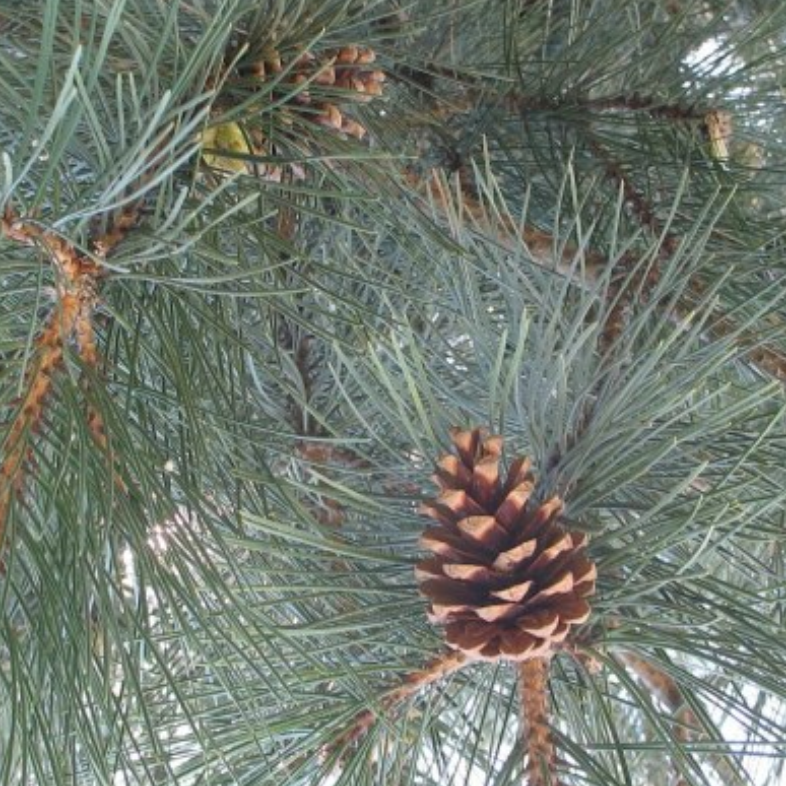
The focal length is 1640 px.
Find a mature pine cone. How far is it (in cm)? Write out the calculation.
Position in the image: (500, 557)
Edges: (462, 431), (531, 659)
Span in the image = √((531 - 462)² + (659 - 431)²) = 238 px
True span ≈ 6.0 cm
Distance = focal length × true span / span in the image = 1640 × 6.0 / 238 = 41.3 cm
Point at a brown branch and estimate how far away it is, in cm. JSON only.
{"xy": [711, 317], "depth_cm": 55.4}
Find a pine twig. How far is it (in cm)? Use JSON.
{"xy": [33, 384], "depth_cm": 41.2}
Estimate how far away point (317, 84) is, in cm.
45.9
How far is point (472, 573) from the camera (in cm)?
41.5
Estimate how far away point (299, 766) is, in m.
0.47
